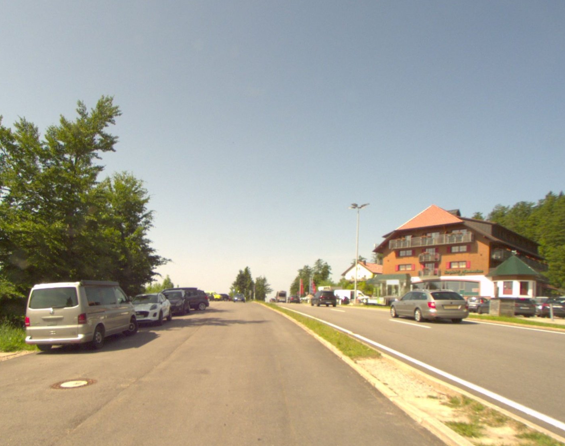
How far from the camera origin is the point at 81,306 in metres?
8.70

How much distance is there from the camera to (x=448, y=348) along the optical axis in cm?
1043

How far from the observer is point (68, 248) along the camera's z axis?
14.6 meters

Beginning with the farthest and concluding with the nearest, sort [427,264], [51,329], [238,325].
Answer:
[427,264]
[238,325]
[51,329]

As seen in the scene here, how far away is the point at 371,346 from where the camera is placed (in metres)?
10.4

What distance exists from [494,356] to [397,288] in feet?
237

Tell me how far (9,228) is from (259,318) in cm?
1278

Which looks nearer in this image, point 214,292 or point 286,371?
point 286,371

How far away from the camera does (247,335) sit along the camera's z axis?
1287cm

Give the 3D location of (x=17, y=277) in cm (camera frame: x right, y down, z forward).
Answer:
(-971, 181, 1165)

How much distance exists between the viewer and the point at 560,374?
24.5 ft

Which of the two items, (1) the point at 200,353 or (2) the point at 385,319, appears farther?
(2) the point at 385,319

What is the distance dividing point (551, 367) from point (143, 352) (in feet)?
30.0

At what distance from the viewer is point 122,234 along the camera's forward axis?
931 inches

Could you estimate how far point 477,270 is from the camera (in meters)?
71.9

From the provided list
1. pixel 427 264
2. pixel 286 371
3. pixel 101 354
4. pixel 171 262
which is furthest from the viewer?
pixel 427 264

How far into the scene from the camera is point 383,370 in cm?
751

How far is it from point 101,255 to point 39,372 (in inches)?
415

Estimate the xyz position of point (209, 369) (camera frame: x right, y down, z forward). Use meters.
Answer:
(-1.55, 3.08, 7.24)

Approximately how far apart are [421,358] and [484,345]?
10.7 feet

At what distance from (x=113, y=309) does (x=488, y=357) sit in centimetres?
1004

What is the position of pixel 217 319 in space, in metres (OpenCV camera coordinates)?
(-3.51, 5.06, 18.76)

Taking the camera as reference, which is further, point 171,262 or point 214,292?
point 214,292
